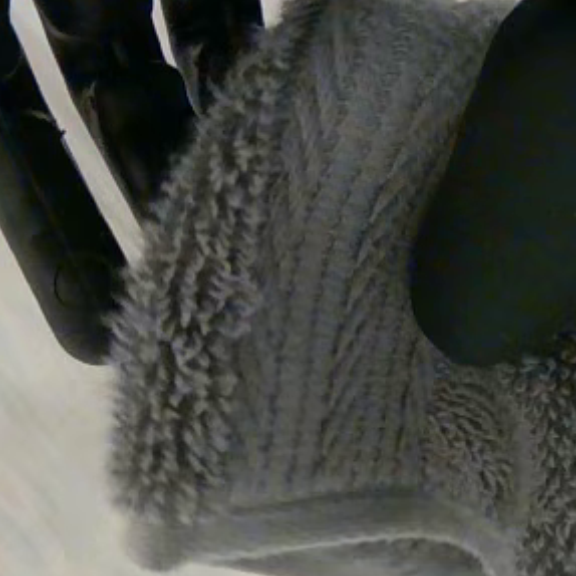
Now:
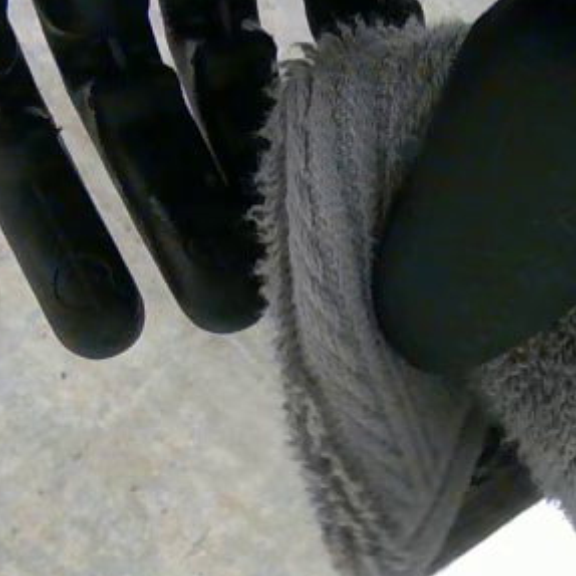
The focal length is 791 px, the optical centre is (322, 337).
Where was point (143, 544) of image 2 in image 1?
[90, 503]
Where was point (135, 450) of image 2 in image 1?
[88, 415]
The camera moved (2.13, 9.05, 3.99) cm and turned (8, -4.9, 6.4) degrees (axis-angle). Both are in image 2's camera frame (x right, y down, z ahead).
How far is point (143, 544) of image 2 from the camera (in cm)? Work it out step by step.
Same point in image 1: (90, 503)
Lens distortion: small
Corrected for the turn = (90, 503) rotated by (-8, 4.9, -6.4) degrees = (180, 640)
Shift in y = 640 − 544 = 96 px
Pixels from centre = 640 − 337 = 303 px
Depth = (focal length × move down − pixels from centre × move ahead) / shift = (791 × 9.05 − 303 × 3.99) / 96 = (7158.55 − 1208.97) / 96 = 5949.58 / 96 = 62.0 cm
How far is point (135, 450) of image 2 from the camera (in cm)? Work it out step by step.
Same point in image 1: (88, 415)
Lens distortion: small
Corrected for the turn = (88, 415) rotated by (-8, 4.9, -6.4) degrees = (171, 548)
Shift in y = 548 − 450 = 98 px
Pixels from centre = 548 − 337 = 211 px
Depth = (focal length × move down − pixels from centre × move ahead) / shift = (791 × 9.05 − 211 × 3.99) / 98 = (7158.55 − 841.89) / 98 = 6316.66 / 98 = 64.5 cm
